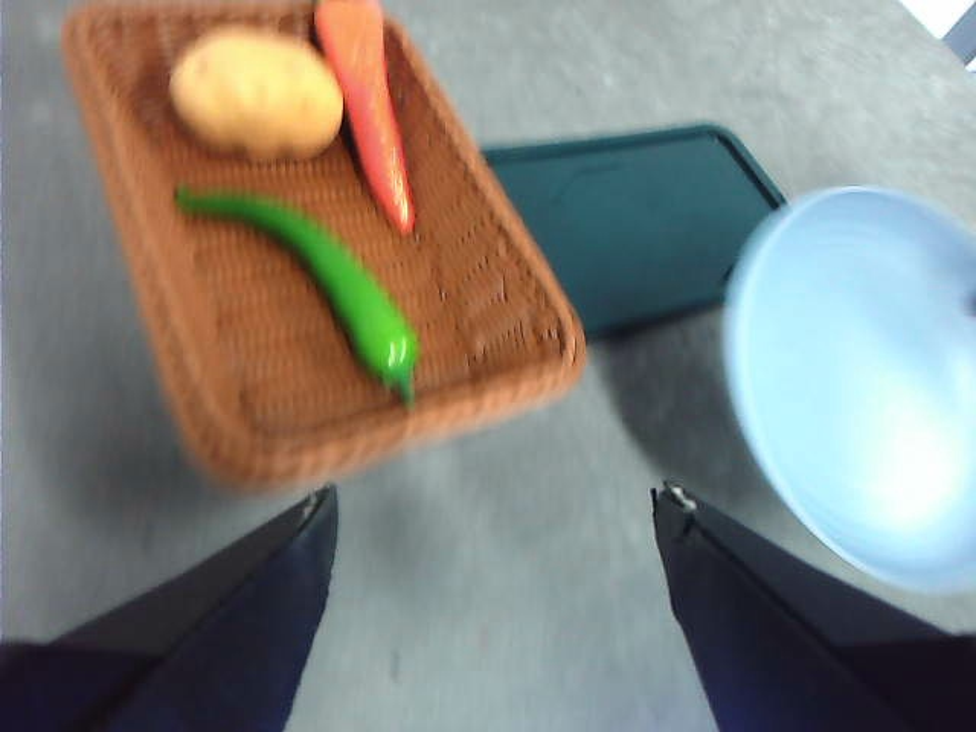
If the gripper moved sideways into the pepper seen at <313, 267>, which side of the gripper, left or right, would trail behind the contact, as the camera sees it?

right

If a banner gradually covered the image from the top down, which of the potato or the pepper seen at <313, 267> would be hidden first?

the potato

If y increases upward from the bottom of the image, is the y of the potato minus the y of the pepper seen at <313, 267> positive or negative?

positive

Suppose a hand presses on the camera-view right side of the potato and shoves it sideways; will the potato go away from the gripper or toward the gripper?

away from the gripper

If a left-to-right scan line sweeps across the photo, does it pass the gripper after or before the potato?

after

